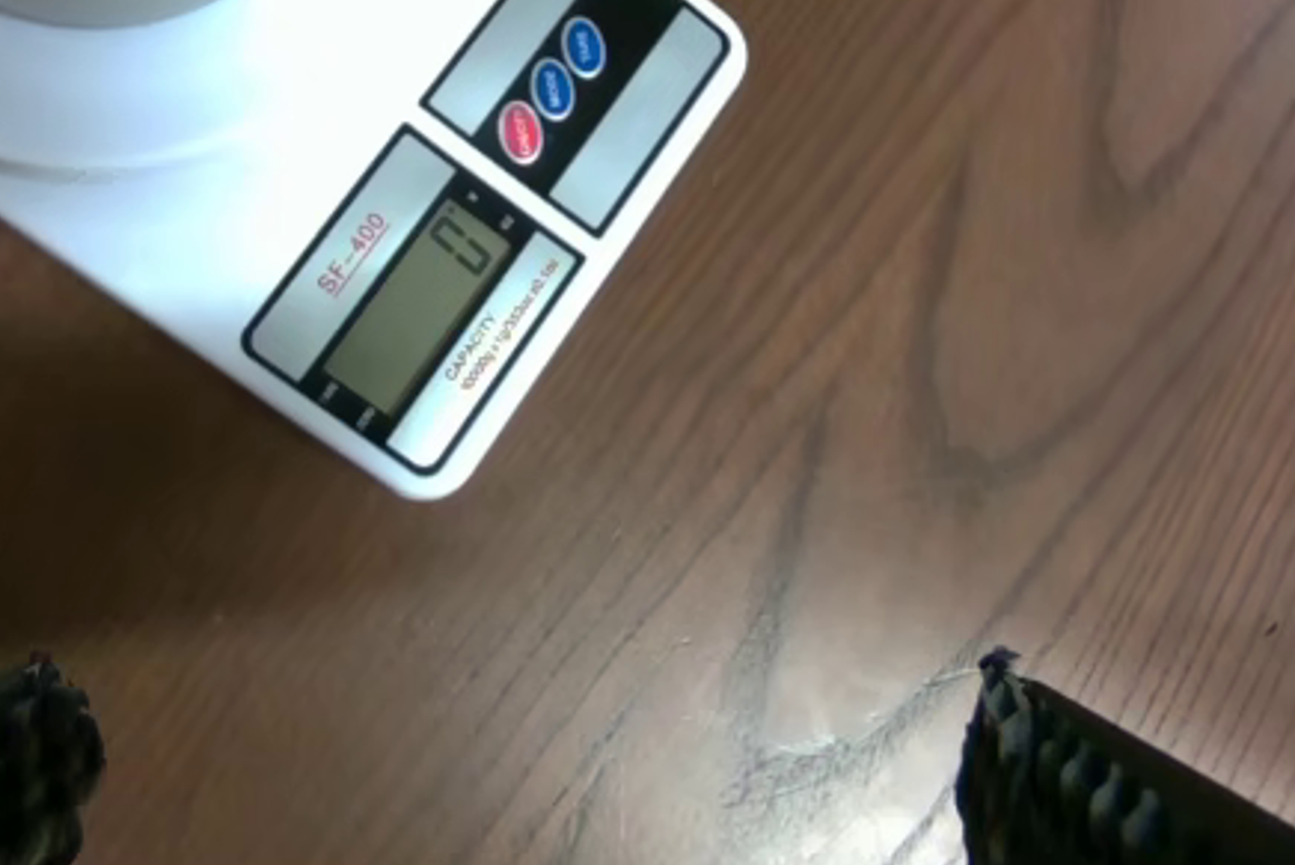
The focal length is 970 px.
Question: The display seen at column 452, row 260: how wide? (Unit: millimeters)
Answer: About 20 mm

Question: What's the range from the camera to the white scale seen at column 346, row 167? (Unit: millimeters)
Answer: About 231 mm

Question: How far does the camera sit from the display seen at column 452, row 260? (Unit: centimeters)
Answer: About 23.5 cm

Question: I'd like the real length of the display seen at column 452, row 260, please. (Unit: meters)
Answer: About 0.051 m

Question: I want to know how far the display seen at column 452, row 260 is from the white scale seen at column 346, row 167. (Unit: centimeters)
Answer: About 3.4 cm

